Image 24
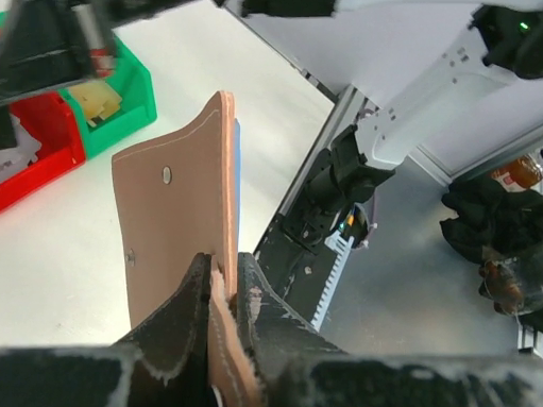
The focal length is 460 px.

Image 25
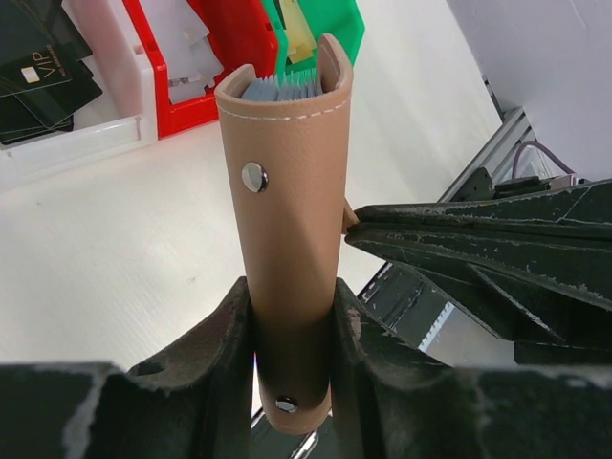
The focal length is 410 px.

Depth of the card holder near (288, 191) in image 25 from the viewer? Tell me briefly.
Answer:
Looks like 8.6 centimetres.
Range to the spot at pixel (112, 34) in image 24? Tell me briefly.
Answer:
Estimated at 29.9 centimetres.
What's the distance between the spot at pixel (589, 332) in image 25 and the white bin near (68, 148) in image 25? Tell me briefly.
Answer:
Just about 32.1 centimetres.
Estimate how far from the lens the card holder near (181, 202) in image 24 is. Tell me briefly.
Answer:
About 16.0 centimetres from the camera.
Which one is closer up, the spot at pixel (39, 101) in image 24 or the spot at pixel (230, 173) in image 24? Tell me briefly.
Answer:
Going with the spot at pixel (230, 173) in image 24.
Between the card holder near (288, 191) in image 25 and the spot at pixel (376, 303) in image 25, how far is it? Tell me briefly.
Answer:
I get 44.3 centimetres.
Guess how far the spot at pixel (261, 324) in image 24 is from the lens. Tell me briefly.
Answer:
Maybe 8.8 centimetres.
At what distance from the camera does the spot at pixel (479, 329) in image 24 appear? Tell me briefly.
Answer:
The depth is 81.6 centimetres.
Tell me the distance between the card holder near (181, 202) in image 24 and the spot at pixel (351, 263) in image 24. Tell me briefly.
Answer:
About 58.5 centimetres.
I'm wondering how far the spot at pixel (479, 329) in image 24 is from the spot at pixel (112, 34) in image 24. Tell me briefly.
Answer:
Roughly 76.8 centimetres.
